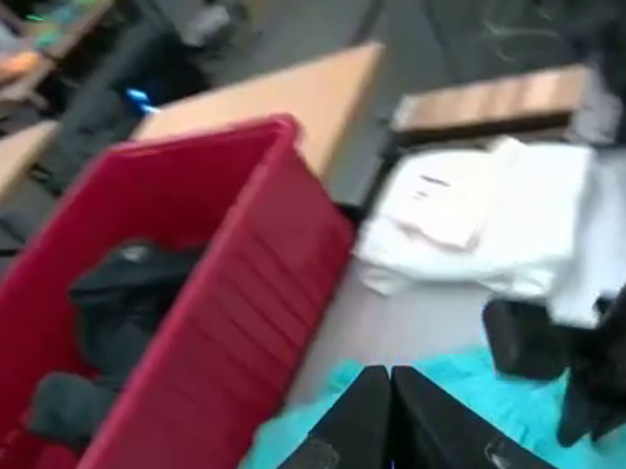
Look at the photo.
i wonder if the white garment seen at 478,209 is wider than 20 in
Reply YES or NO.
NO

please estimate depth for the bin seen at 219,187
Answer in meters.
0.798 m or so.

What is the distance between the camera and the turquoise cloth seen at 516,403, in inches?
19.6 in from the camera.

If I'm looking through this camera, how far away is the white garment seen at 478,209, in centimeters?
Around 64.6 cm.

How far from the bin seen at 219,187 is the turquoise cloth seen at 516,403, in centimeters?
Somewhere around 52.3 cm.

